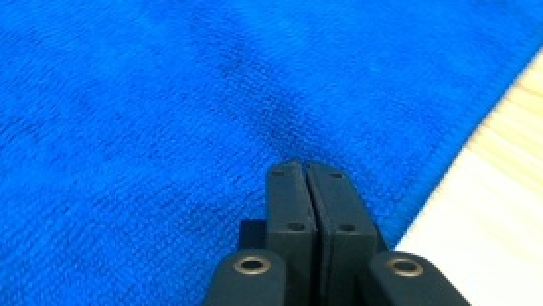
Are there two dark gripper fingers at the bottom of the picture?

yes

How much is the distance from the spot at (232, 103) to the blue cloth located at (95, 95)? Roughly is fine. Tell me briefly.

5 cm or so.

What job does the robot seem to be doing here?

It seems to be handling a blue cloth, perhaps to grasp or fold it.

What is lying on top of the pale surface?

a blue cloth

Checking: how far is the blue cloth located at (95, 95) from my camera right now? Roughly is fine. Answer in a sentence.

It's roughly 16 cm from the lens.

